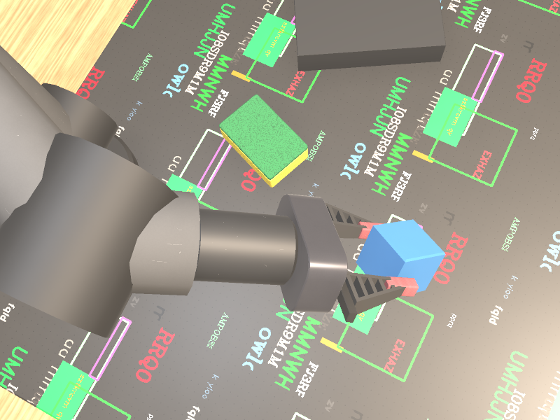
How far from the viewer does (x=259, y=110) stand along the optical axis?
77.8 centimetres

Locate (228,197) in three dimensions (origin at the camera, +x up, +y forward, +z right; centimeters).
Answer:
(1.5, 78.5, -6.3)

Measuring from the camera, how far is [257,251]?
0.429 m

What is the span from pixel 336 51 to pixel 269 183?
18.2 centimetres

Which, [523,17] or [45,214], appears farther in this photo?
[523,17]

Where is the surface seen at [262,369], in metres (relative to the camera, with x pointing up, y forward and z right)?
(-0.179, 0.725, -0.020)

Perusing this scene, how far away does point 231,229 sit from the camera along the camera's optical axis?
42.6 cm

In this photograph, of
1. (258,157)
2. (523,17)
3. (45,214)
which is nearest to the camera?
(45,214)

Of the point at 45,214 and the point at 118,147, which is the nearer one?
the point at 45,214

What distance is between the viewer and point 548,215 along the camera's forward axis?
2.480 feet

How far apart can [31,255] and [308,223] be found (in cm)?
18.1

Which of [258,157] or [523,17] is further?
[523,17]

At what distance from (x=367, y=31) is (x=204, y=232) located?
18.44 inches

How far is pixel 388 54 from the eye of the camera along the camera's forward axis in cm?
79.7

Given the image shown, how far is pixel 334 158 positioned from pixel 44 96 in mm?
345

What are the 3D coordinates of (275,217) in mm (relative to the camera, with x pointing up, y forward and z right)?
(-5, 450, -3)

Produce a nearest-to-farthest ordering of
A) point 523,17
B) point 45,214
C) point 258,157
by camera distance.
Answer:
point 45,214
point 258,157
point 523,17

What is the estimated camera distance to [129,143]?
814mm

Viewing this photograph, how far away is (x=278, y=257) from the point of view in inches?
17.09

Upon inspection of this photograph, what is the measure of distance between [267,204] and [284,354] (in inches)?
7.05

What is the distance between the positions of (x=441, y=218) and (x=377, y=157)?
4.15 inches

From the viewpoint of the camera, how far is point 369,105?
2.655 ft

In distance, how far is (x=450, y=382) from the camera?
2.326ft
